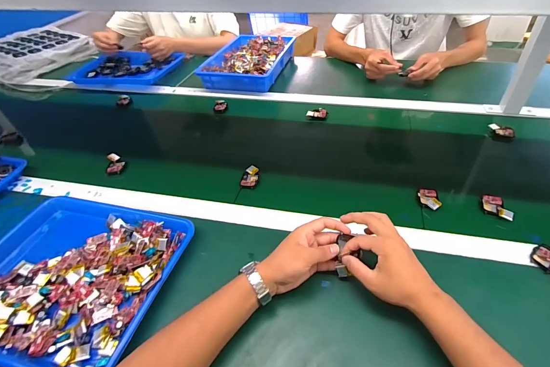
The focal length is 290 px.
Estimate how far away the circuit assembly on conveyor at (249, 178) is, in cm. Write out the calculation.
Edges: (251, 165), (251, 189)
Real size ≈ 5.2 cm
Apparent size = 189 - 165 = 24 px
Distance = focal length · real size / apparent size = 290 · 5.2 / 24 = 62.8 cm
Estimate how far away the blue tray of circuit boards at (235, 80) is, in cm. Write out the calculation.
Edges: (195, 73), (294, 38)
Real size ≈ 37.8 cm
Apparent size = √((294 - 195)² + (73 - 38)²) = 105 px
Distance = focal length · real size / apparent size = 290 · 37.8 / 105 = 104.4 cm
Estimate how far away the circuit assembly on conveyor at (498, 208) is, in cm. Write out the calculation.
Edges: (480, 202), (514, 213)
Real size ≈ 6.8 cm
Apparent size = √((514 - 480)² + (213 - 202)²) = 36 px
Distance = focal length · real size / apparent size = 290 · 6.8 / 36 = 54.8 cm
